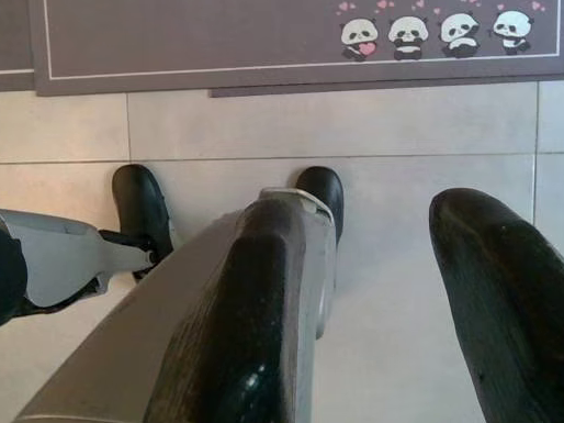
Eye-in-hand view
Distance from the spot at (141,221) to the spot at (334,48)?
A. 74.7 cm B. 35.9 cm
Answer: B
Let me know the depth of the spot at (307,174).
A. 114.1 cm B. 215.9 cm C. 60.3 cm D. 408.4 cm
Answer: C
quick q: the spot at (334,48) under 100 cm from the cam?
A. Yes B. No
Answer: A
